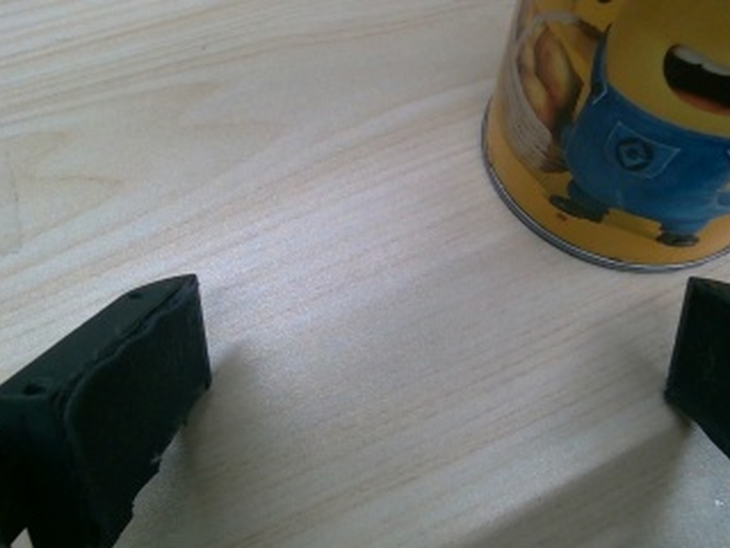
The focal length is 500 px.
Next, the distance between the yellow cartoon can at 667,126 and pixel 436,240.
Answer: around 52 millimeters
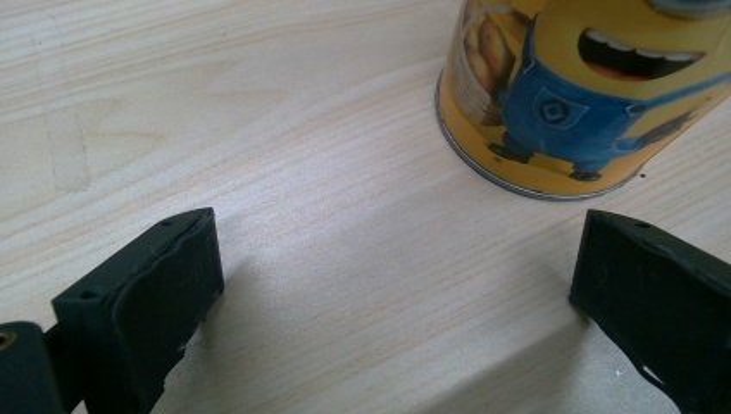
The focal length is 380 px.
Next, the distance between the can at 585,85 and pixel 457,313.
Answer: around 59 millimeters
